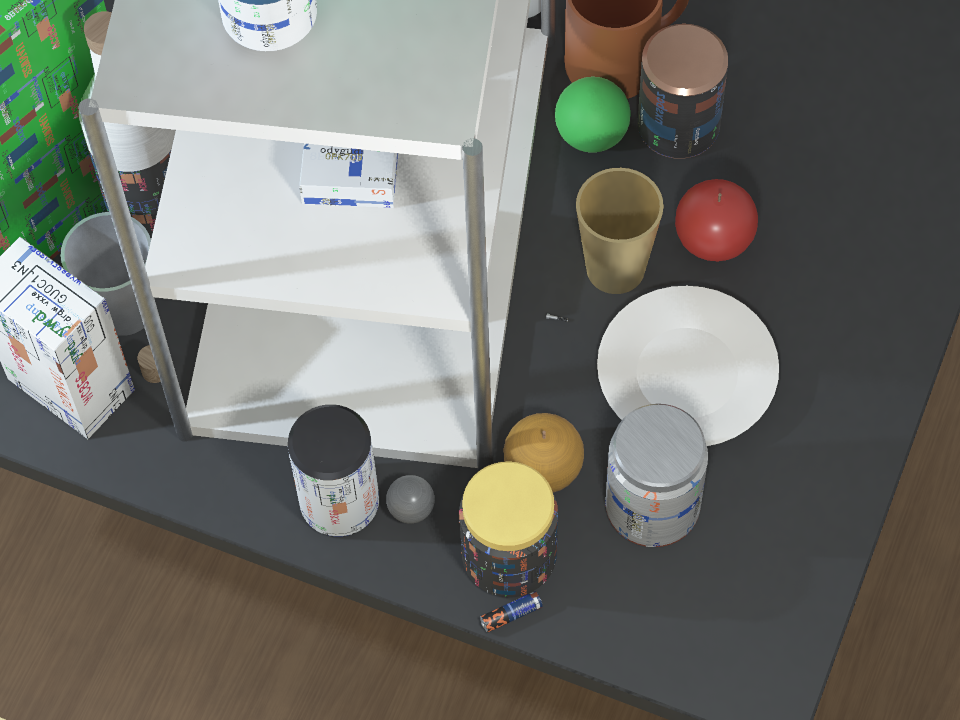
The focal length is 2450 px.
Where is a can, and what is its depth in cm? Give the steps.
Pixel: (682, 90)
Edges: (676, 157), (688, 24)
Span in pixels = √((688 - 676)² + (157 - 24)²) = 134 px
Real span ≈ 12.3 cm
Depth = focal length × real span / span in pixels = 2450 × 12.3 / 134 = 224.9 cm
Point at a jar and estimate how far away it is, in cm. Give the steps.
Pixel: (656, 475)
Edges: (607, 472), (704, 478)
Span in pixels = √((704 - 607)² + (478 - 472)²) = 97 px
Real span ≈ 7.6 cm
Depth = focal length × real span / span in pixels = 2450 × 7.6 / 97 = 192.0 cm
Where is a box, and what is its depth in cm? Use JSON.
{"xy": [59, 340], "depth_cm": 192.4}
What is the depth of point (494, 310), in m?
2.096
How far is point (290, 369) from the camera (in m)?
2.074
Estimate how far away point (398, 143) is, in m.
1.606
